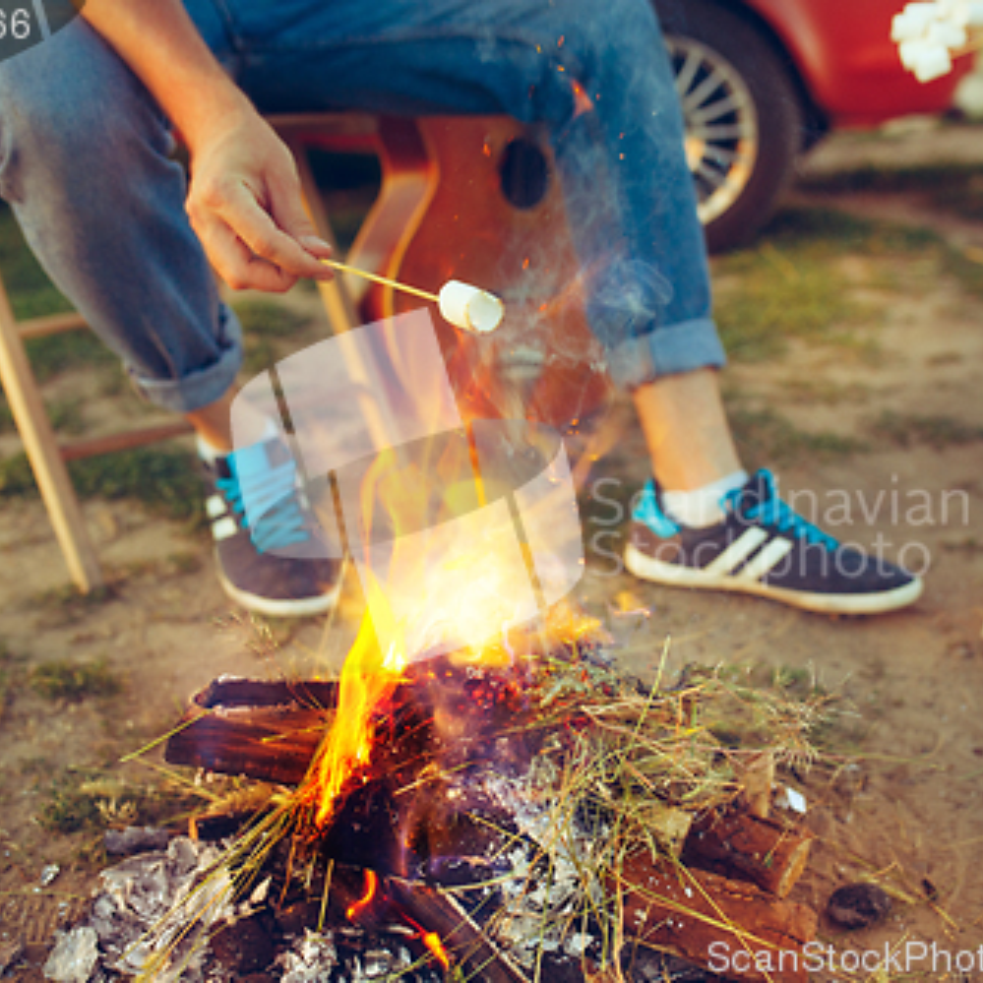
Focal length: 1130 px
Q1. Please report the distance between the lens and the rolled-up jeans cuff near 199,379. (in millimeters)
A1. 1146 millimeters

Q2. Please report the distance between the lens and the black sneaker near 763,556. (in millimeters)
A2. 1165 millimeters

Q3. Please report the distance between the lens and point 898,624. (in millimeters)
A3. 1179 millimeters

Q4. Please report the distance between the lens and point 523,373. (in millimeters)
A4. 1000 millimeters

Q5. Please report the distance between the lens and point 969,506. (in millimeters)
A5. 1401 millimeters

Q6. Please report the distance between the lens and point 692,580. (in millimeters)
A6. 1193 millimeters

